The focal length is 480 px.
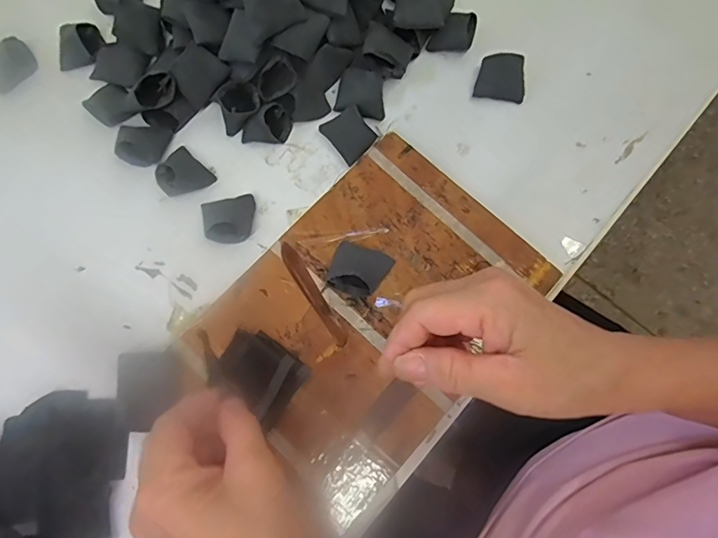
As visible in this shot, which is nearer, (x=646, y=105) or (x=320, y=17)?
(x=320, y=17)

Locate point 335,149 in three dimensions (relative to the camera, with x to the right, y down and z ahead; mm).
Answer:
(-19, -99, 400)

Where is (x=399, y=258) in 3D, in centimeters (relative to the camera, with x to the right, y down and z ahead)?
(3.1, -0.8, 36.8)

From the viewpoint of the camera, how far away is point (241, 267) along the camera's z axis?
375 mm

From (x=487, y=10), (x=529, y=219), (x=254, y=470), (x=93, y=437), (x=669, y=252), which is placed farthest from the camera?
(x=669, y=252)

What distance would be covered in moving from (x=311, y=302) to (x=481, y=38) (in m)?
0.277

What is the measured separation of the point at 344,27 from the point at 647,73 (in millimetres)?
270

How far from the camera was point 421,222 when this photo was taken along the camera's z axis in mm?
377

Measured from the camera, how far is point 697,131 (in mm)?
1229

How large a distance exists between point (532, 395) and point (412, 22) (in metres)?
0.305

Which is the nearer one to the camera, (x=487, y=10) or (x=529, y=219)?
(x=529, y=219)

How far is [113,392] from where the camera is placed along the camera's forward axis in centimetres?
34.9

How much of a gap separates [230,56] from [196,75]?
0.115 ft

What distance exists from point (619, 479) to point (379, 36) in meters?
0.354

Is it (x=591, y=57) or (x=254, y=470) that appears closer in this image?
(x=254, y=470)

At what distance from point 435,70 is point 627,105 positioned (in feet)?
0.547

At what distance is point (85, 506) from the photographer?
1.040 feet

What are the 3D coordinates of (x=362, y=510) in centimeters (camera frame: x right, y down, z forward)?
(0.3, 16.2, 32.4)

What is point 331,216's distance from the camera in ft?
1.232

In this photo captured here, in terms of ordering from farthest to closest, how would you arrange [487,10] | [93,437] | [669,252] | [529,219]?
[669,252] → [487,10] → [529,219] → [93,437]

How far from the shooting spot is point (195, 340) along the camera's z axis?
13.69 inches

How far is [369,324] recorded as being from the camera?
356 mm

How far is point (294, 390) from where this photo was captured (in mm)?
342
